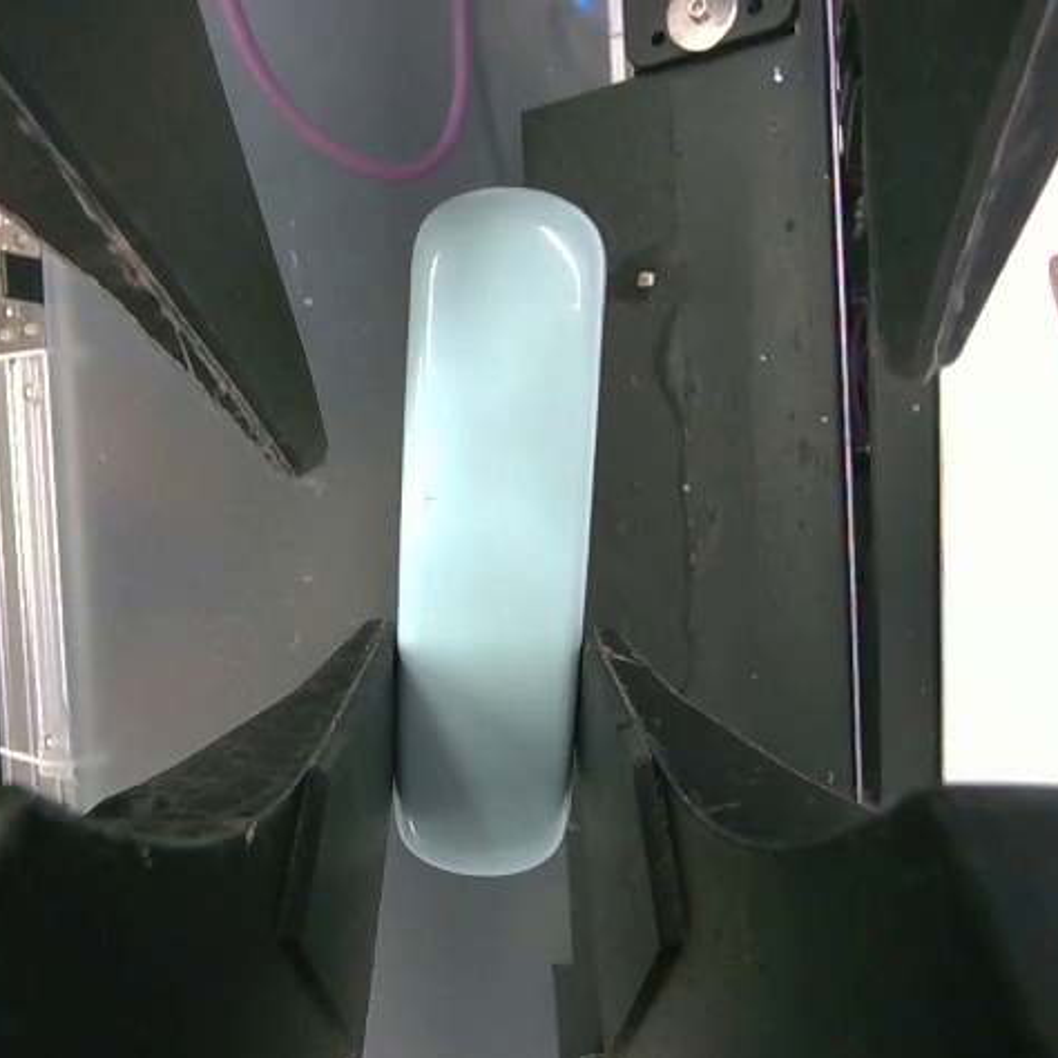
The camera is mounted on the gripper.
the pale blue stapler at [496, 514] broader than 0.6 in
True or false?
True.
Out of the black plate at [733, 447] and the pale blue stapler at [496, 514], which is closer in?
pale blue stapler
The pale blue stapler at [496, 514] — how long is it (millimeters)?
104
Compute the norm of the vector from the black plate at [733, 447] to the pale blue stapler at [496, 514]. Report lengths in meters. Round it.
0.25
